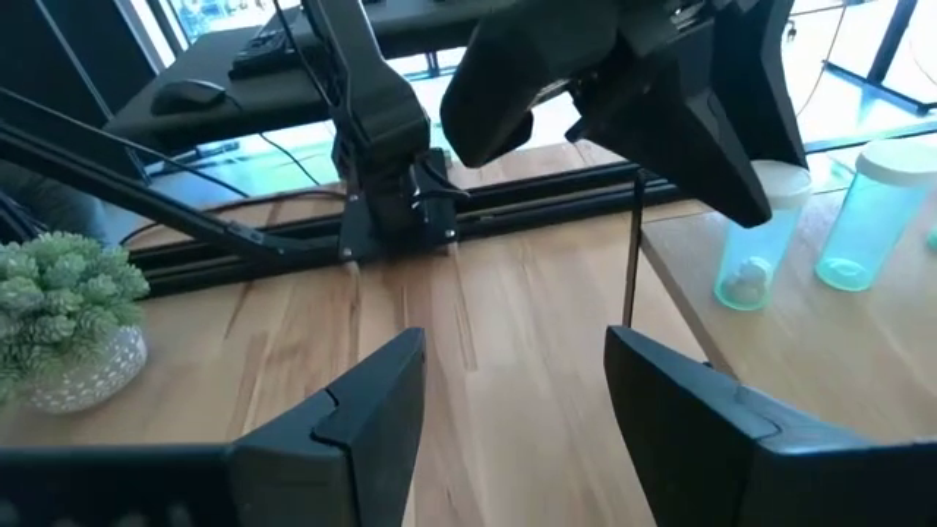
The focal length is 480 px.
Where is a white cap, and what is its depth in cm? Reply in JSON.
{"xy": [785, 180], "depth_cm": 17.7}
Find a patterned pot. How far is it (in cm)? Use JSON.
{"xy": [66, 394], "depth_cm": 36.7}
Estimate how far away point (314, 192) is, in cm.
63.7
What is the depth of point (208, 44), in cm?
104.9
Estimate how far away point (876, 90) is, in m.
2.541
